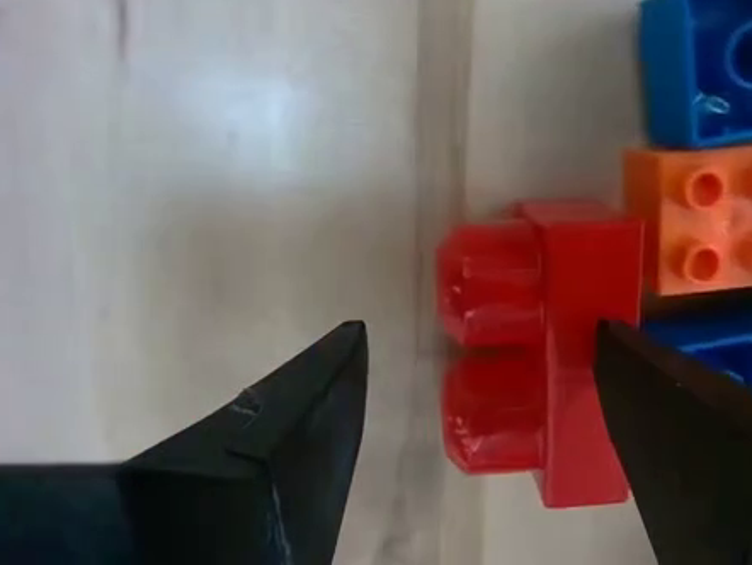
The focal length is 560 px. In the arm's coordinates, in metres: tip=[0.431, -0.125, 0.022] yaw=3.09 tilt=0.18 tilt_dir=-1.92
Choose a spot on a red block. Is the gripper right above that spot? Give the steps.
Red block: at (538, 353)
Spot straight below the gripper: (490, 335)
Gap right in the image ≈ 0.010 m
Gap up in the image ≈ -0.004 m
Image right, in the arm's axes = (cos(yaw), sin(yaw)) = (cos(3.09), sin(3.09)) = (-0.999, 0.052)
Image up, in the arm's axes = (-sin(yaw), cos(yaw)) = (-0.052, -0.999)
Move = gap right × image right + gap up × image up = 0.010 × (-0.999, 0.052) + (-0.004) × (-0.052, -0.999) = (-0.010, 0.005) m
Goal = tip + move = (0.431, -0.125) + (-0.010, 0.005) = (0.421, -0.120) m
Distance to move = √((-0.010)² + 0.005²) = 0.011 m
Lined up (within 0.02 m)? 0.011 < 0.02, so yes
